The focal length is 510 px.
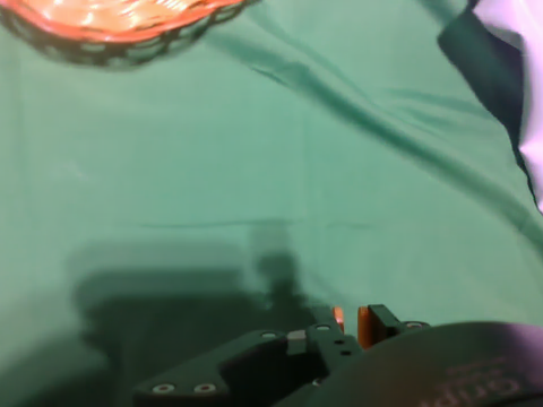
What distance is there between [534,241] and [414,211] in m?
0.107

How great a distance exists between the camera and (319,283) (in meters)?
0.348

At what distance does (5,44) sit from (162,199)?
12.3 centimetres

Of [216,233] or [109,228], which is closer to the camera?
[109,228]

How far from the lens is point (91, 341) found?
298 mm

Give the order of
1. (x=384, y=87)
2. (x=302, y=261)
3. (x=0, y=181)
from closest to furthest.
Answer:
(x=0, y=181) < (x=302, y=261) < (x=384, y=87)

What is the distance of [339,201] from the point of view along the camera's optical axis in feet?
1.163

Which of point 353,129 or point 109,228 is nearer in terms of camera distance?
point 109,228

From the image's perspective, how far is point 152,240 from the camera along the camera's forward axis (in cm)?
31.2

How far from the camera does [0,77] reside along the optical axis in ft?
0.938

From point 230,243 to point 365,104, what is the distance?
0.129 metres

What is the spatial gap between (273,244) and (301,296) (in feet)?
0.133

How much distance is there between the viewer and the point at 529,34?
0.327 metres

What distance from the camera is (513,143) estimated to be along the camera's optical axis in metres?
0.396

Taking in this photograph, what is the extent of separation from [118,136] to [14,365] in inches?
5.60

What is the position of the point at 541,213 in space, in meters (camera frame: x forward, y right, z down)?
(0.395, 0.206, 0.007)

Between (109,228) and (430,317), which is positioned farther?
(430,317)

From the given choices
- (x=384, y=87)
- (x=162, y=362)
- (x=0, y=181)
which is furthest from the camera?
(x=384, y=87)

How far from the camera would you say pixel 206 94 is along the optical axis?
32.5 cm

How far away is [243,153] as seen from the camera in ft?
1.090

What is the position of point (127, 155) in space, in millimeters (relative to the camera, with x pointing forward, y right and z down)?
(309, -87, -29)

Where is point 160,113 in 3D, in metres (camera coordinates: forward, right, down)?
(0.316, -0.069, -0.056)

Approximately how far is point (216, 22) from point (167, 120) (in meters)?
0.069
